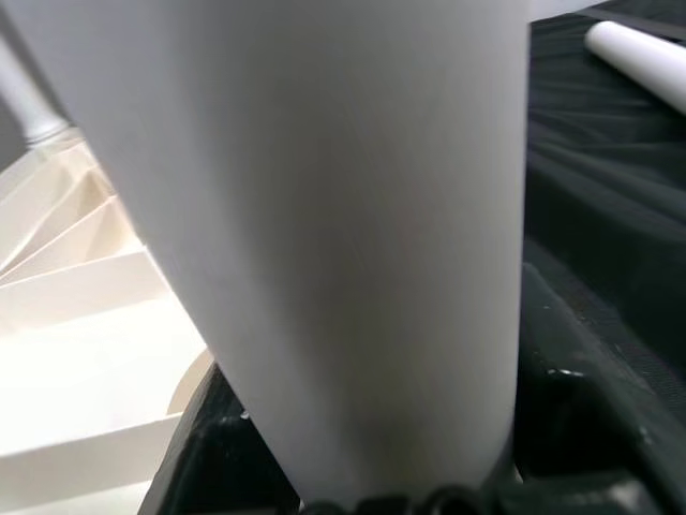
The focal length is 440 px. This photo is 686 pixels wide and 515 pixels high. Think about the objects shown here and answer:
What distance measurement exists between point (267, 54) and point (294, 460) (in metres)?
0.051

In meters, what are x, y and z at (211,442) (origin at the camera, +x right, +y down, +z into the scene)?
(-0.018, 0.026, 0.059)

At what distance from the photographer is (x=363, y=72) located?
44mm

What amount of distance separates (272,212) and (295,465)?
0.036 m

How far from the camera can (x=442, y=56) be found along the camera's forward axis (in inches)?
1.80

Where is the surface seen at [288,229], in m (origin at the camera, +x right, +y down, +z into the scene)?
(-0.006, -0.003, 0.050)

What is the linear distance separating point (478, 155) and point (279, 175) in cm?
2.3

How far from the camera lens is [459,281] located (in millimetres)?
55

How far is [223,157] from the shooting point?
47 mm

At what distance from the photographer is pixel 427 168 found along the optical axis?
0.049 metres

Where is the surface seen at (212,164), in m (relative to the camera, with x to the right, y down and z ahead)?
(-0.014, -0.010, 0.048)

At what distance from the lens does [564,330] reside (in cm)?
6.2

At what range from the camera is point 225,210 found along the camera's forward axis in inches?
1.99

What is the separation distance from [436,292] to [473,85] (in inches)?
0.96

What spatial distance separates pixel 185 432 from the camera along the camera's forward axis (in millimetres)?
60

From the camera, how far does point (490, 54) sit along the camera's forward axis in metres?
0.048
